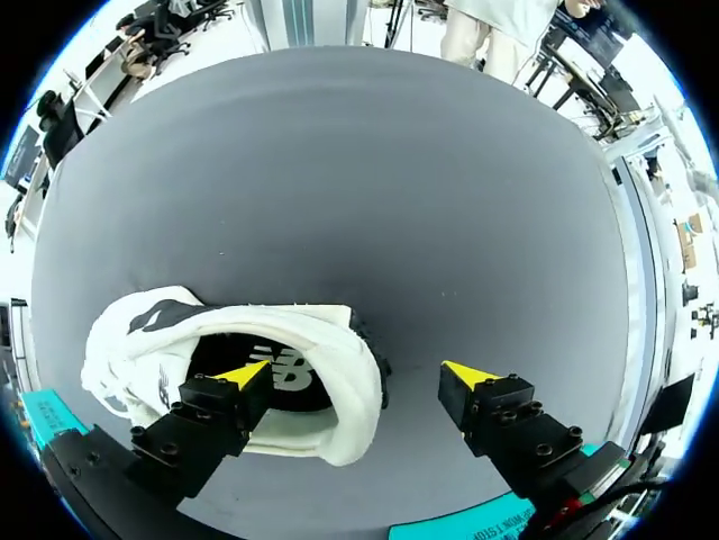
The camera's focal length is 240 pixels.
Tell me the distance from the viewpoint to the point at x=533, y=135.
0.249 m.
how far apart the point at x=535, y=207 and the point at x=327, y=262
0.254 m.
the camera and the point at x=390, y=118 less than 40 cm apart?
Yep.
